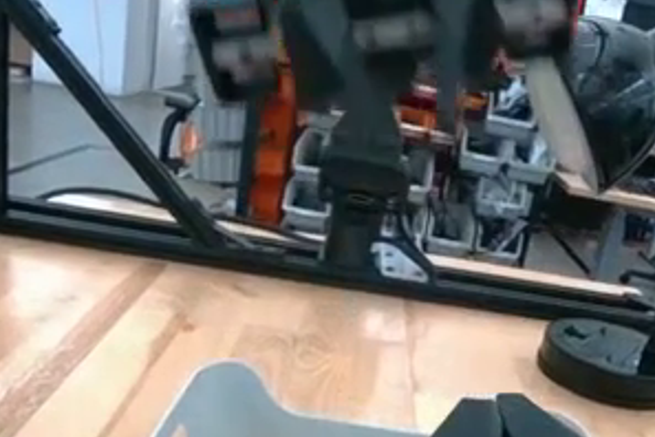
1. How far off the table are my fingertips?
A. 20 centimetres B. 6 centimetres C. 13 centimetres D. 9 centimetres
A
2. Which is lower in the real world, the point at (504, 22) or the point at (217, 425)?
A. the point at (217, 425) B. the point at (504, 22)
A
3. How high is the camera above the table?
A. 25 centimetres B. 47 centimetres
A
